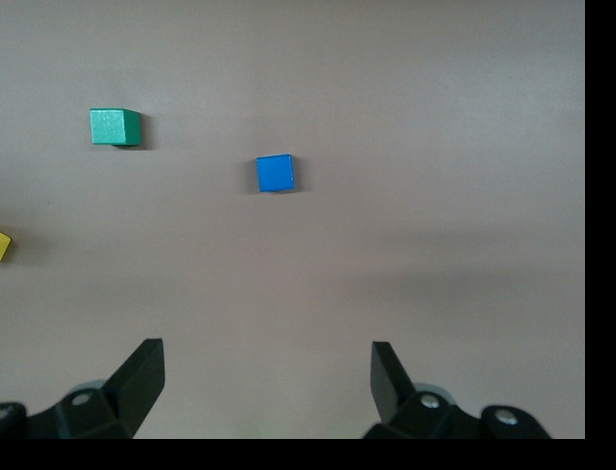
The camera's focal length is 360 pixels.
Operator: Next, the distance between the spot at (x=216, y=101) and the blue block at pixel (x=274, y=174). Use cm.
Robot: I'd say 15.0 cm.
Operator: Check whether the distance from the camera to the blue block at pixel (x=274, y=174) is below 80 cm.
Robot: Yep
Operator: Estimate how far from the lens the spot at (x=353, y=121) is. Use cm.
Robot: It's roughly 54.0 cm from the lens.
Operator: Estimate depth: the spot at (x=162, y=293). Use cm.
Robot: I'd say 59.2 cm.
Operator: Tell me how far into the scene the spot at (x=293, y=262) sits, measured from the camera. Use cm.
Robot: Depth: 58.1 cm.
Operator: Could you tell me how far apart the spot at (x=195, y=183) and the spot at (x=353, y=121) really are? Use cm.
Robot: Best guess: 26.4 cm.
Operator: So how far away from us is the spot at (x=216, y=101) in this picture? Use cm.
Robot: It's roughly 53.7 cm from the lens.
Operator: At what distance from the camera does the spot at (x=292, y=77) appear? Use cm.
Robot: It's about 52.9 cm away.
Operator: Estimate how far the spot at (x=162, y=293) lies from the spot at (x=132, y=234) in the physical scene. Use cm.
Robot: Close to 10.9 cm.
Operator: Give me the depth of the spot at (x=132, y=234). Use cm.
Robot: 57.4 cm or so.
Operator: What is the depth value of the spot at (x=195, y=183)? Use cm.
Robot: About 55.9 cm from the camera.
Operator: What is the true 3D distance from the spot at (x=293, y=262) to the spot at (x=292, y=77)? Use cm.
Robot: Around 28.9 cm, point to point.
